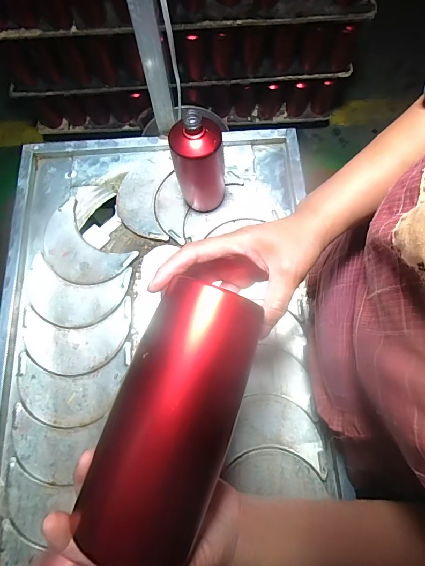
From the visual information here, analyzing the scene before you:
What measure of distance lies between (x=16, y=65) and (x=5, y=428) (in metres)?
1.08

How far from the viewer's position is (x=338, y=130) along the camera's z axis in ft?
4.74

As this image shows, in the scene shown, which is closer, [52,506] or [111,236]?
[52,506]

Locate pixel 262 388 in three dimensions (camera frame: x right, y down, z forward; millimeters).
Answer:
(83, 169, 587)

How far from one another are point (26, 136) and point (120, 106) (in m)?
0.49

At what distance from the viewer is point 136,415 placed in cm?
30.2

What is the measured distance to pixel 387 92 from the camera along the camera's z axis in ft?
4.57

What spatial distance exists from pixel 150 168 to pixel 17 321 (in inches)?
14.06

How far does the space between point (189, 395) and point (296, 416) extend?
0.33m

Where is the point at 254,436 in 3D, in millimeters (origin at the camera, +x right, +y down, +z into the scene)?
(66, 235, 569)

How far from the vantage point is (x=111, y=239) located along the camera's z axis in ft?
2.18

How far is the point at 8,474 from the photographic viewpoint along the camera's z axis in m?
0.56

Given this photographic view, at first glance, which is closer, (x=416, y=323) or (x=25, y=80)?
(x=416, y=323)

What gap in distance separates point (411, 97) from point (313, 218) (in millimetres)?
1558

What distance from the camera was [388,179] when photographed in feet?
0.96

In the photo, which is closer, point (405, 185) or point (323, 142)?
point (405, 185)

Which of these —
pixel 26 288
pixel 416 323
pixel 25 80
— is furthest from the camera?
pixel 25 80

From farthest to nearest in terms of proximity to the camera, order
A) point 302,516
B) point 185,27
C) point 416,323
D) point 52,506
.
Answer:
point 185,27, point 52,506, point 302,516, point 416,323

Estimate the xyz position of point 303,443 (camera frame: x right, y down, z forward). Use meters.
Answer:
(0.140, 0.242, 0.557)

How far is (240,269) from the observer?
313mm

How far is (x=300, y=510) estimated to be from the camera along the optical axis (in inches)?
12.39

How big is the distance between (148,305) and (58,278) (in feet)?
0.54

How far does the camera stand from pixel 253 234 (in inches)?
10.92
